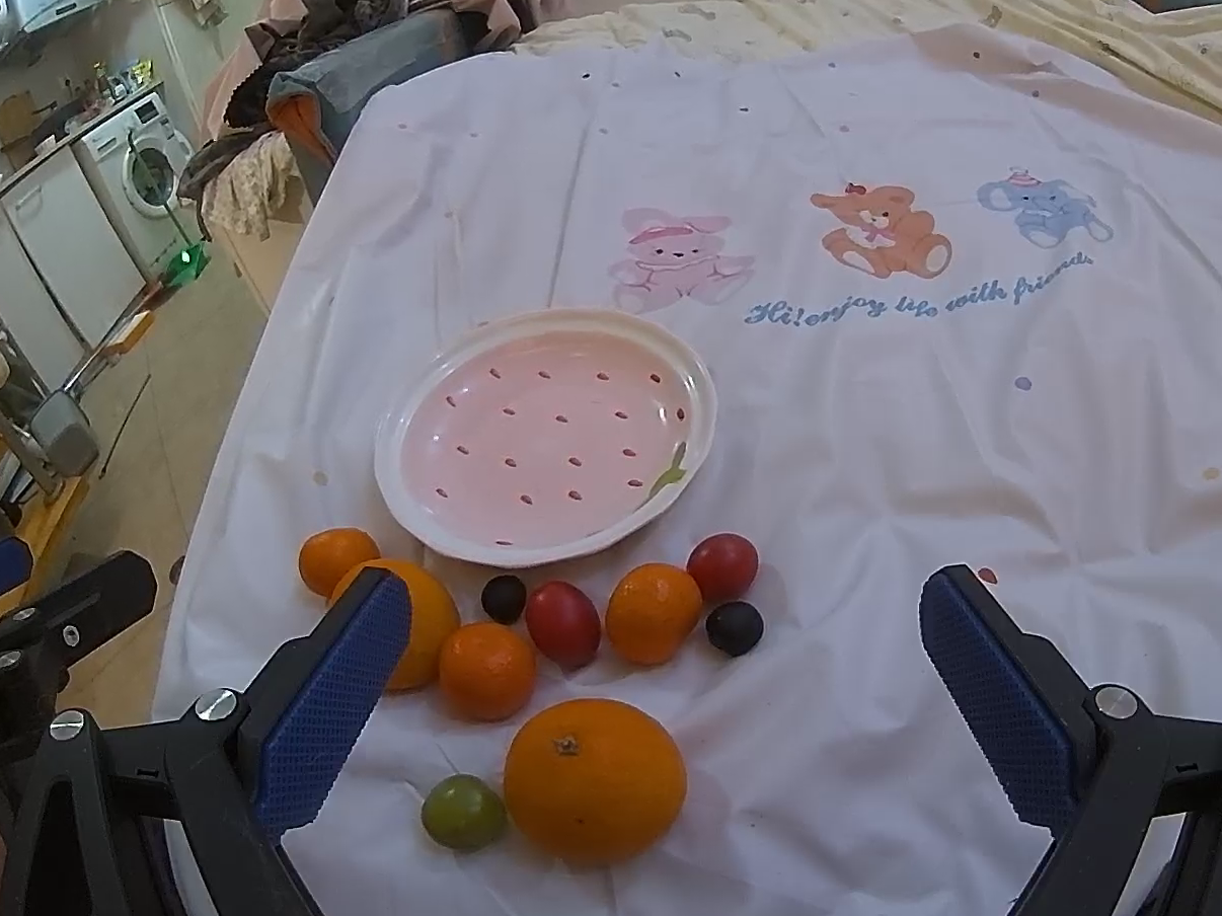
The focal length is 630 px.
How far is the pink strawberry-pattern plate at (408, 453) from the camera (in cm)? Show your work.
Actual size ≈ 19.9 cm
Edge pixels: (375, 473), (717, 402)
Size in pixels = √((717 - 375)² + (473 - 402)²) = 349 px
Depth = focal length · actual size / size in pixels = 630 · 19.9 / 349 = 35.9 cm
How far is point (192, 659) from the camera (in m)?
0.25
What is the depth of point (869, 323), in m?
0.39
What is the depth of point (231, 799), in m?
0.05
